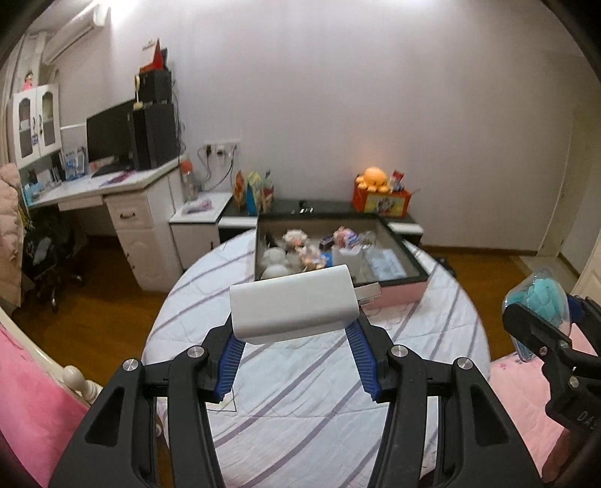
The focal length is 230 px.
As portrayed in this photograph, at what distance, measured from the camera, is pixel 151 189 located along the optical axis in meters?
0.96

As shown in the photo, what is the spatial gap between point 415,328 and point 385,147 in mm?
1299

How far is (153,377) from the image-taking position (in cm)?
6.3

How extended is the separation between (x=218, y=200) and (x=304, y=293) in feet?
4.54

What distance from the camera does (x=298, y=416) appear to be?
0.20 meters

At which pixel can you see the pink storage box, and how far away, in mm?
(398,293), 334 mm

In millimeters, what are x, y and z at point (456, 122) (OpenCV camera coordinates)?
(1118, -863, 1130)

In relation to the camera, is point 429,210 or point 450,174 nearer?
point 450,174

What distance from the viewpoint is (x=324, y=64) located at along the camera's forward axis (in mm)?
1013

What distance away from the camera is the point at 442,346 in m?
0.27

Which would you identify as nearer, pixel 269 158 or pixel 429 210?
pixel 269 158

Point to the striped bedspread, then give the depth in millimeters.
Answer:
(301, 379), 247 millimeters

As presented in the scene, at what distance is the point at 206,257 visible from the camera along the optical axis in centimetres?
44.2

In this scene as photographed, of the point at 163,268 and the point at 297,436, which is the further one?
the point at 163,268

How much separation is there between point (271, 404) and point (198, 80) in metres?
1.55

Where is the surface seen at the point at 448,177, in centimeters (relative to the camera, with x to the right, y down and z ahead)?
(111.8, -51.0, 136.4)

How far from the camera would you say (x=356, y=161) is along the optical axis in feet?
4.43

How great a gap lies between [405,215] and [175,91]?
1.67 metres

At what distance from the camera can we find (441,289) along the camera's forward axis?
0.37 m
